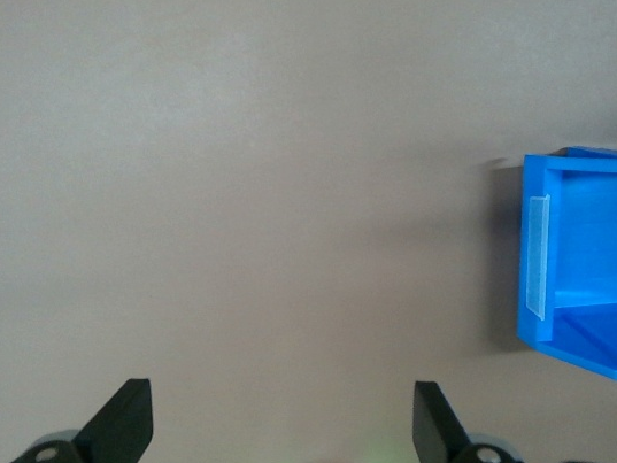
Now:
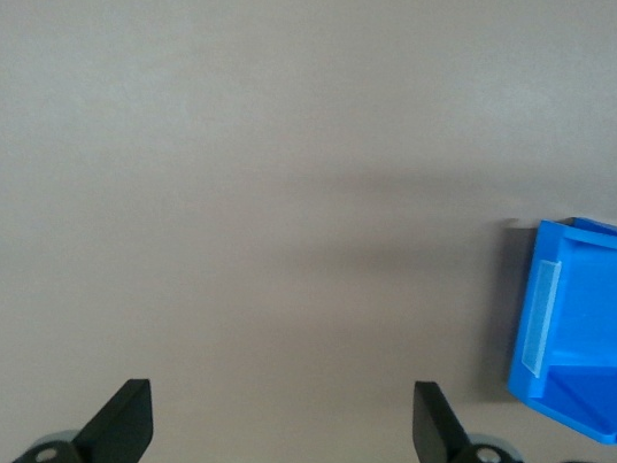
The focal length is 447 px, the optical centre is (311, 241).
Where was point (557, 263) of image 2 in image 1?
[545, 197]
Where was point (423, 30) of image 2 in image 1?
out of view
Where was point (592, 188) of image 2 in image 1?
[581, 114]
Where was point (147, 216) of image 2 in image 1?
[135, 209]
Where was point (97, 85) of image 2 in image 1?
[67, 92]
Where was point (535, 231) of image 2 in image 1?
[522, 167]
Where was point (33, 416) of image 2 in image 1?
[69, 406]
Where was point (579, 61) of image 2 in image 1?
out of view
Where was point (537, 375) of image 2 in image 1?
[542, 317]
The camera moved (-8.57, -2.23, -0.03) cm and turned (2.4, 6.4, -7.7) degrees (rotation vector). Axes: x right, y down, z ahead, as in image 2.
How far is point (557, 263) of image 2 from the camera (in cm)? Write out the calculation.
Same point in image 1: (545, 197)
Lens distortion: small
Without the rotation = (545, 197) rotated by (-2.4, -6.4, 7.7) degrees = (487, 244)
Disparity in x = 487 - 557 = -70 px
Pixels from centre = 487 - 311 = 176 px
Depth = (focal length * move right - pixels from centre * move ahead) / disparity = (447 * (-8.57) - 176 * (-0.03)) / (-70) = (-3830.79 - (-5.28)) / (-70) = -3825.51 / (-70) = 54.7 cm
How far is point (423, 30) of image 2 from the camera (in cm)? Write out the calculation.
Same point in image 1: out of view, so can't triangulate
Depth ~ 53.2 cm
